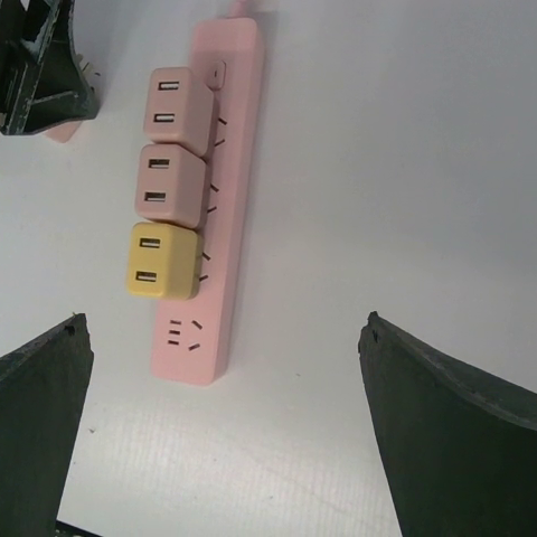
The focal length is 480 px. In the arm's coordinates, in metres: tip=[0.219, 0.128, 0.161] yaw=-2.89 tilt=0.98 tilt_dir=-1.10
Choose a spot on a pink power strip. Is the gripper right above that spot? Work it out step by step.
Pink power strip: at (192, 323)
Where the gripper would land: (308, 309)
Gap right in the picture ≈ -0.066 m
Gap up in the picture ≈ -0.008 m
Picture right, in the arm's axes = (cos(yaw), sin(yaw)) = (cos(-2.89), sin(-2.89)) = (-0.969, -0.249)
Picture up, in the arm's axes = (-sin(yaw), cos(yaw)) = (0.249, -0.969)
Move = gap right × picture right + gap up × picture up = -0.066 × (-0.969, -0.249) + (-0.008) × (0.249, -0.969) = (0.062, 0.024) m
Target = tip + move = (0.219, 0.128) + (0.062, 0.024) = (0.281, 0.152) m
Distance to move = √(0.062² + 0.024²) = 0.066 m
Lined up (within 0.02 m)? 0.066 ≥ 0.02, so no
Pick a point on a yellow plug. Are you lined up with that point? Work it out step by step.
Yellow plug: at (166, 252)
Where the gripper would land: (308, 309)
Gap right in the picture ≈ -0.062 m
Gap up in the picture ≈ 0.031 m
Picture right, in the arm's axes = (cos(yaw), sin(yaw)) = (cos(-2.89), sin(-2.89)) = (-0.969, -0.249)
Picture up, in the arm's axes = (-sin(yaw), cos(yaw)) = (0.249, -0.969)
Move = gap right × picture right + gap up × picture up = -0.062 × (-0.969, -0.249) + 0.031 × (0.249, -0.969) = (0.068, -0.015) m
Target = tip + move = (0.219, 0.128) + (0.068, -0.015) = (0.287, 0.113) m
Distance to move = √(0.068² + (-0.015)²) = 0.070 m
Lined up (within 0.02 m)? 0.070 ≥ 0.02, so no
